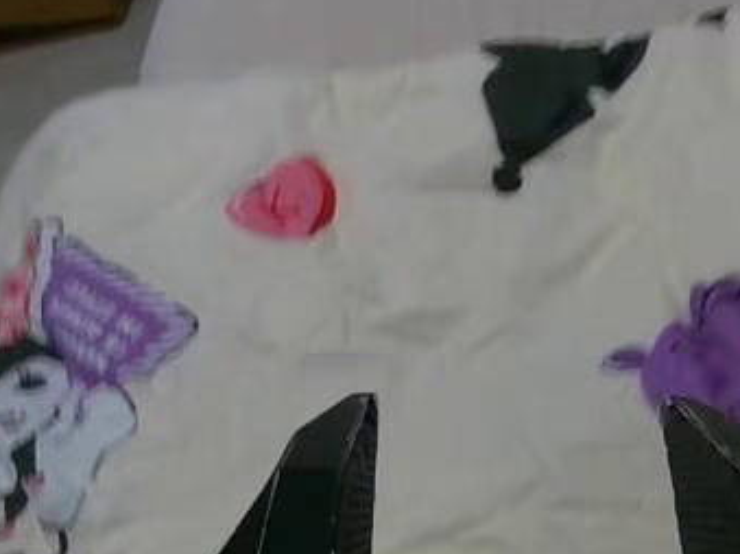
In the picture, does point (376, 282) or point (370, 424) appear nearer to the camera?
point (370, 424)

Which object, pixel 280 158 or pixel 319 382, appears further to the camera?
pixel 280 158

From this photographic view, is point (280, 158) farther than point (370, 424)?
Yes

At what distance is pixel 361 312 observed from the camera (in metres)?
0.502

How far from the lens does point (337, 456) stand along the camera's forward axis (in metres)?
0.091

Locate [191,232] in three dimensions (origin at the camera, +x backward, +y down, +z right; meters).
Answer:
(-0.563, -0.026, -0.110)

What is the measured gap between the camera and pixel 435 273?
508 millimetres

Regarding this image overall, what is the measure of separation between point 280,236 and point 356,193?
55mm

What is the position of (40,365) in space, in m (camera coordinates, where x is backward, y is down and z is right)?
(-0.532, 0.053, -0.191)

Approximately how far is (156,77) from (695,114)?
17.58 inches

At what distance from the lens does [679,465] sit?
4.27 inches

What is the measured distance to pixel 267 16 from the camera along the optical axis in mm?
803

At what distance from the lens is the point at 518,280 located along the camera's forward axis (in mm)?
491

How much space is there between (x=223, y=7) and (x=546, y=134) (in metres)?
0.403

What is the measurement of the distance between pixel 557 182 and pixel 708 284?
11.6 centimetres

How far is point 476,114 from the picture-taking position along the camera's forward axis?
1.857 ft

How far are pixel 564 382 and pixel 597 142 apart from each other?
0.171 metres

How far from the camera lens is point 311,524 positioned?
0.266 feet

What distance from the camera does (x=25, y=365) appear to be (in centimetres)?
53.8

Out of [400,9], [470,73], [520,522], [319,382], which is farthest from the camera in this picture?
[400,9]

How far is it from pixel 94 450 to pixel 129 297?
10.0 cm

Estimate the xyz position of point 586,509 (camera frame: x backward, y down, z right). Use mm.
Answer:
(-391, 106, 98)

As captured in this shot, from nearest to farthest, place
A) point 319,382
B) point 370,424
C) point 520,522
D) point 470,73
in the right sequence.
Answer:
point 370,424, point 520,522, point 319,382, point 470,73
